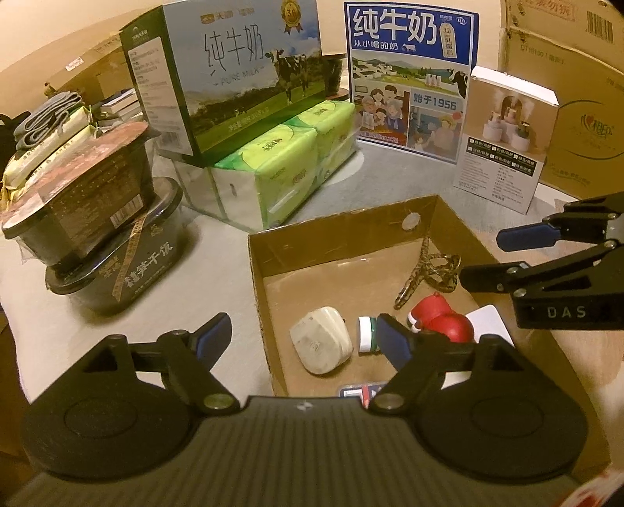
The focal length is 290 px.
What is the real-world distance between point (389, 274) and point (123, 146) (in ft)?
1.00

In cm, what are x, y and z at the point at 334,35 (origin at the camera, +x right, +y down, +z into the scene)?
(5.6, -38.7, 43.1)

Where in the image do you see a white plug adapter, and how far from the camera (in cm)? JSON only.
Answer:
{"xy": [322, 339], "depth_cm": 21.6}

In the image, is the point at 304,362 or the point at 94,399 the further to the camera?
the point at 304,362

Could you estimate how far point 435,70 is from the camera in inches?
14.50

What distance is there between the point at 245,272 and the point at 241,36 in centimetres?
28.3

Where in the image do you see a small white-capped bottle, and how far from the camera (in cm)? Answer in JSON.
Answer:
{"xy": [367, 334], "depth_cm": 22.5}

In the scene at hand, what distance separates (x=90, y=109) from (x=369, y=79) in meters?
0.81

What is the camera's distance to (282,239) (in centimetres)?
28.2

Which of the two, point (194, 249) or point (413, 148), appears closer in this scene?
point (194, 249)

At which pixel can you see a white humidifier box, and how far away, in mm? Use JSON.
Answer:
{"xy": [507, 137], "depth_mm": 304}

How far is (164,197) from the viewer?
1.023 ft

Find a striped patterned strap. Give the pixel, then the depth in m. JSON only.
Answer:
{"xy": [425, 275], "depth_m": 0.291}

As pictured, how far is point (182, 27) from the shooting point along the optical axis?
21.1cm

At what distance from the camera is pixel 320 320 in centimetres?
22.1

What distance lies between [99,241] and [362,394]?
0.29 meters

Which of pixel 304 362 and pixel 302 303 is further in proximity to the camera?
pixel 302 303

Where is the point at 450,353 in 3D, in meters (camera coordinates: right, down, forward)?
(0.046, 0.034, 0.079)

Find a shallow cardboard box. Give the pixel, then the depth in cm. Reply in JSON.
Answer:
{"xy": [332, 238], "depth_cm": 29.8}

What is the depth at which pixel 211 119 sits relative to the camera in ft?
0.97

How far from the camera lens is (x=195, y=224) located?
1.316 ft

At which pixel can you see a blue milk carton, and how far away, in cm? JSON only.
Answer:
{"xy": [410, 74], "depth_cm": 39.8}

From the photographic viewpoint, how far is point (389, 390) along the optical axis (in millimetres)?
64
